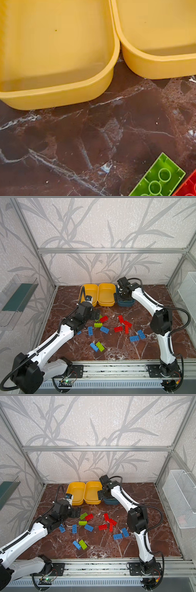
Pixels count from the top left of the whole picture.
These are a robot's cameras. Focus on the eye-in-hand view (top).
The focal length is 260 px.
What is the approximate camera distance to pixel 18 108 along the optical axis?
12.74 inches

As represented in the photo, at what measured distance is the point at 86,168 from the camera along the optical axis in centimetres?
30.3

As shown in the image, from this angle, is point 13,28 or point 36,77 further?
point 13,28

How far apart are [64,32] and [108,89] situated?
10.7 centimetres

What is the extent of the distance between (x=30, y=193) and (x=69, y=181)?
0.140ft

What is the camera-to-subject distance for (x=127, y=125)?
0.317m

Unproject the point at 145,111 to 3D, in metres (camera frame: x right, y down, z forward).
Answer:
(0.060, 0.015, 0.323)

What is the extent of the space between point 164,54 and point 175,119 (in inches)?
3.42

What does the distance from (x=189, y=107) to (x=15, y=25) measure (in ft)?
0.874

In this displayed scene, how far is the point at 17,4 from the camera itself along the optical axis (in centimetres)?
40.5

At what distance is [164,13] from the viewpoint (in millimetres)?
373

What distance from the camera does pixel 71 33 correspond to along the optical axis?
1.231 feet

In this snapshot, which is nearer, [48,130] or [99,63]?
[48,130]

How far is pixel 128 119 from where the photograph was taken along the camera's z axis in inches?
12.63

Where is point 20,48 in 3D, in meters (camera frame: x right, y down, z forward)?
(-0.104, -0.065, 0.374)

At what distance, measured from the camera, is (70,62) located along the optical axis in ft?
1.170

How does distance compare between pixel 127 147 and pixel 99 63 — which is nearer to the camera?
pixel 127 147
